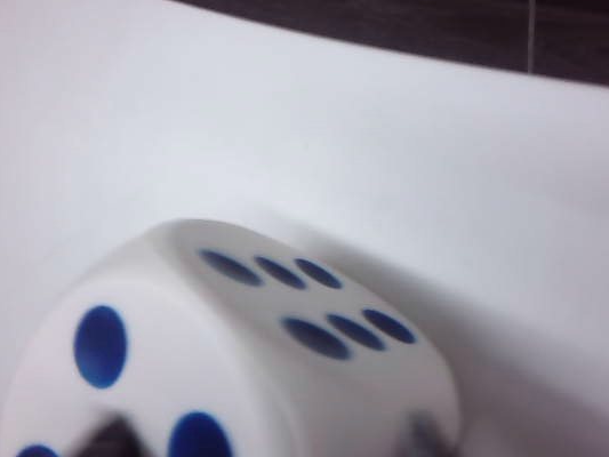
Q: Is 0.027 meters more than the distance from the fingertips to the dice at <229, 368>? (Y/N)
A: Y
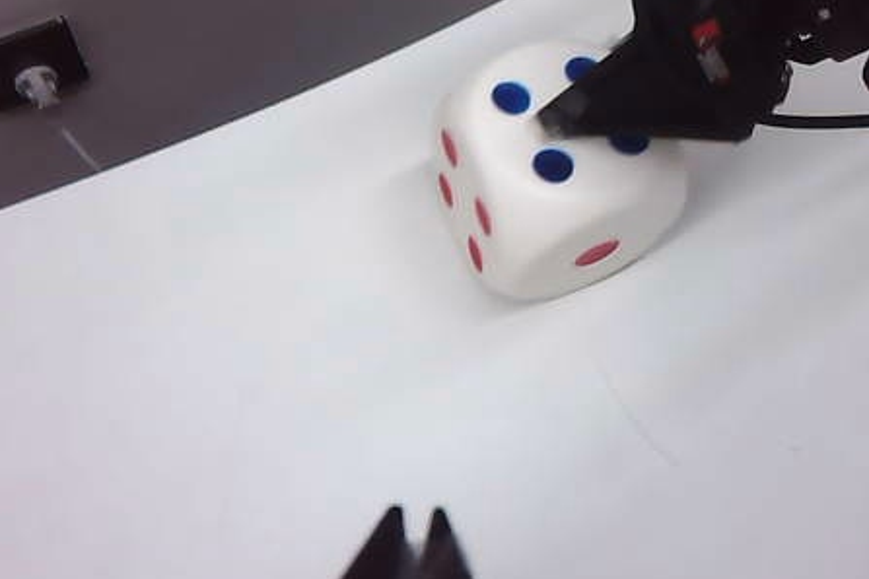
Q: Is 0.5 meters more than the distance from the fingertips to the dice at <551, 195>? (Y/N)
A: Y
